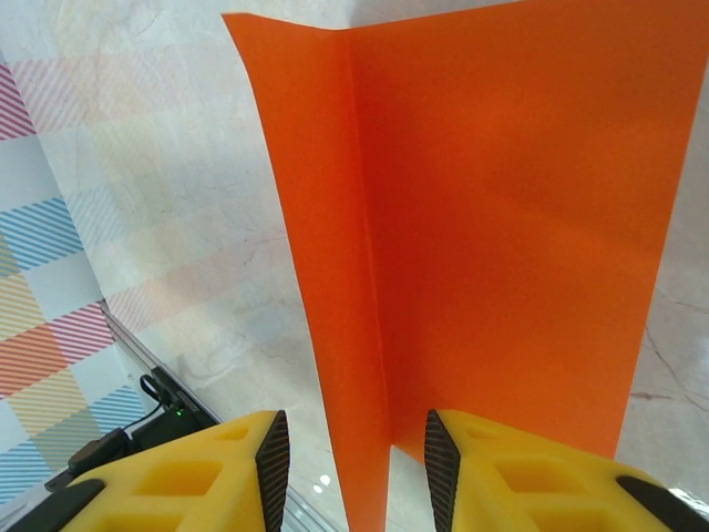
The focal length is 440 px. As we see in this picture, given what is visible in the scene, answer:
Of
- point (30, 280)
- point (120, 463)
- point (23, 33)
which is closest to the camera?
point (120, 463)

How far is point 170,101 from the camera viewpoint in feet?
0.818

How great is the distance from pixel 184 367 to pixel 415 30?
433 millimetres

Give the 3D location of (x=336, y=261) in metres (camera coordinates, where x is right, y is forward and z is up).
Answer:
(-0.005, 0.157, 0.002)

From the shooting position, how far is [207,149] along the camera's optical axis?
24.0cm

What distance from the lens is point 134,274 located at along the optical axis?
462 mm

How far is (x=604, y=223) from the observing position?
10.9 cm

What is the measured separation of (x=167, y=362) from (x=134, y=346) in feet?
0.485

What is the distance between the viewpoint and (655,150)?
9.5cm

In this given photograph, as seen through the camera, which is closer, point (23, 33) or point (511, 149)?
point (511, 149)

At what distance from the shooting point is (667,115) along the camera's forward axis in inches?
3.59

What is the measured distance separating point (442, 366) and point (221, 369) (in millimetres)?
259

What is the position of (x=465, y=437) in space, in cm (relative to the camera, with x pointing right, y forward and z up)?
(2.0, 7.5, -2.9)

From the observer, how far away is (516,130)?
115 mm

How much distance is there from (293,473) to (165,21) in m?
0.325

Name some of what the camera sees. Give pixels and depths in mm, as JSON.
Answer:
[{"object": "paper", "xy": [499, 222], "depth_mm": 130}]

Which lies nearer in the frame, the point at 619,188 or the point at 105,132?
the point at 619,188

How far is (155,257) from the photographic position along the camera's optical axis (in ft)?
1.270
